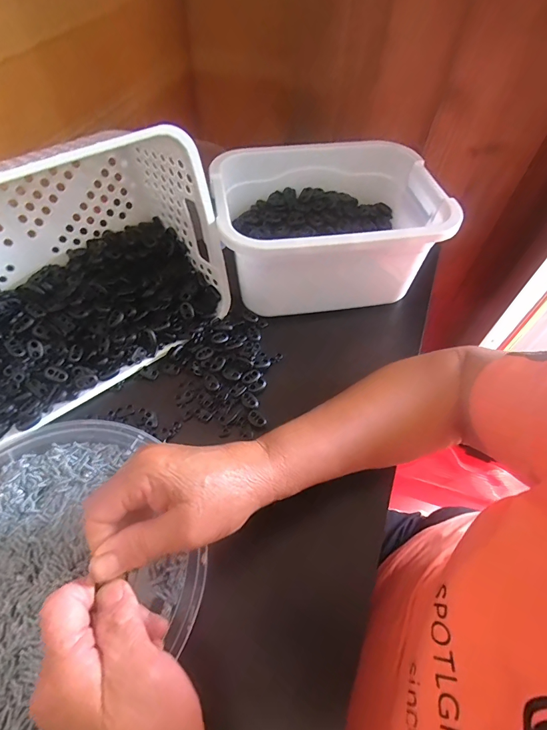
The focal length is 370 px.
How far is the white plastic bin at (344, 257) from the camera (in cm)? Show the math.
Opposite edges: (216, 225), (462, 225)
True size ≈ 29.5 cm
Apparent size = 462 - 216 = 246 px
Depth = focal length × true size / apparent size = 370 × 29.5 / 246 = 44.4 cm
